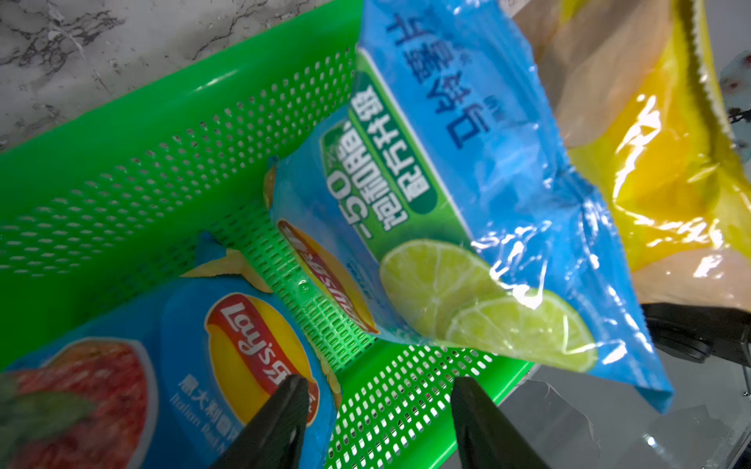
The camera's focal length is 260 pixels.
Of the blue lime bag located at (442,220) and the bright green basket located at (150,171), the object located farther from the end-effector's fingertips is the bright green basket.
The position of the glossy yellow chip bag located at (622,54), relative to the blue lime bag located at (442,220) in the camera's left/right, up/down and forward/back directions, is 6 centimetres to the right, 5 centimetres up and 1 centimetre forward.
